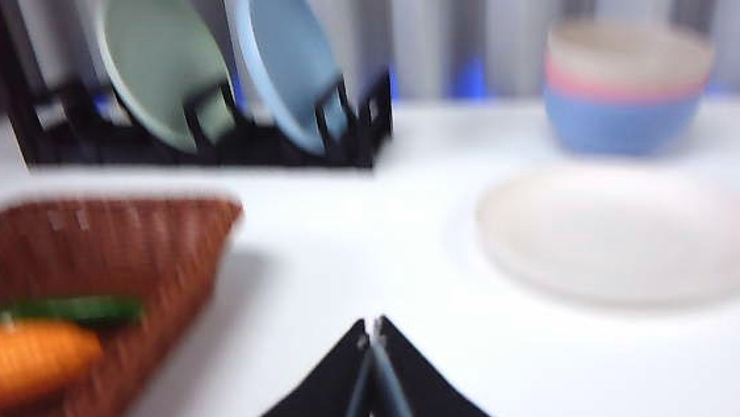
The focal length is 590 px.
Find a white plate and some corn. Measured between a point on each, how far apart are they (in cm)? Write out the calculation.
White plate: pixel (603, 233), depth ≈ 46.8 cm
Corn: pixel (1, 366), depth ≈ 30.0 cm
Gap across the image ≈ 37.4 cm
Depth gap = 46.8 − 30.0 = 16.8 cm
Distance = √(gap across the image² + depth gap²) = √(37.4² + 16.8²) = 41.0 cm
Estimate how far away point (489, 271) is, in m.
0.44
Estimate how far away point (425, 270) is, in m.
0.45
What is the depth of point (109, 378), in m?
0.28
